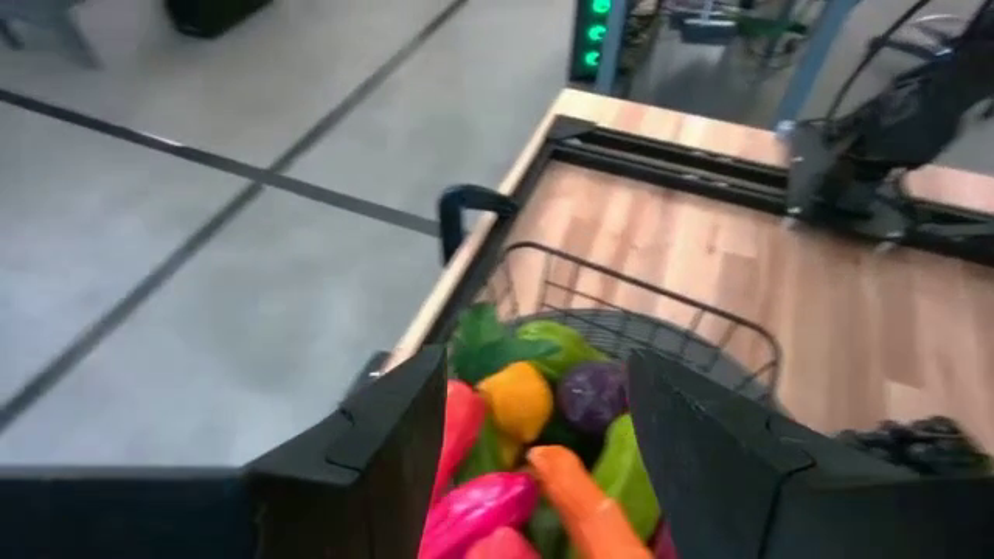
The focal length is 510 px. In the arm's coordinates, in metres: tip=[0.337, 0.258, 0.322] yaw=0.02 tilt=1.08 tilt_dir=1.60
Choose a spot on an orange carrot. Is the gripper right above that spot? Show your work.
Orange carrot: at (598, 528)
Going straight down, the gripper lands: below the image
Error right in the image ~ 0.037 m
Error up in the image ~ 0.020 m
Image right, in the arm's axes = (cos(yaw), sin(yaw)) = (cos(0.02), sin(0.02)) = (1.000, 0.020)
Image up, in the arm's axes = (-sin(yaw), cos(yaw)) = (-0.020, 1.000)
Move = error right * image right + error up * image up = 0.037 * (1.000, 0.020) + 0.020 * (-0.020, 1.000) = (0.037, 0.021) m
Goal = tip + move = (0.337, 0.258) + (0.037, 0.021) = (0.374, 0.279) m
Length of the move = sqrt(0.037**2 + 0.021**2) = 0.043 m
Lined up (within 0.02 m)? 0.043 >= 0.02, so no
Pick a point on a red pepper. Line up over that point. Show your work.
Red pepper: at (463, 402)
Going straight down, the gripper lands: below the image
Error right in the image ~ -0.039 m
Error up in the image ~ 0.104 m
Image right, in the arm's axes = (cos(yaw), sin(yaw)) = (cos(0.02), sin(0.02)) = (1.000, 0.020)
Image up, in the arm's axes = (-sin(yaw), cos(yaw)) = (-0.020, 1.000)
Move = error right * image right + error up * image up = -0.039 * (1.000, 0.020) + 0.104 * (-0.020, 1.000) = (-0.041, 0.103) m
Goal = tip + move = (0.337, 0.258) + (-0.041, 0.103) = (0.296, 0.361) m
Length of the move = sqrt((-0.041)**2 + 0.103**2) = 0.111 m
Already lined up (within 0.02 m)? 0.111 >= 0.02, so no
